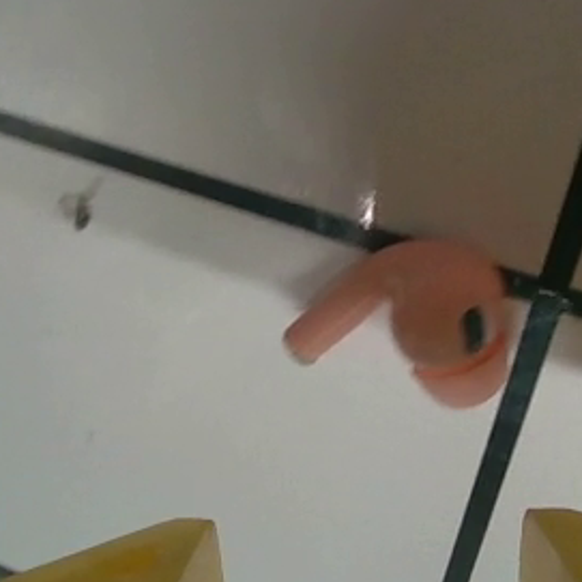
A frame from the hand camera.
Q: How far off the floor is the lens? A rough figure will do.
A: 4 inches
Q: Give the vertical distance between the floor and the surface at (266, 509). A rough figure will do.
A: 0 inches
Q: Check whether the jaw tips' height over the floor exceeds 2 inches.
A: No
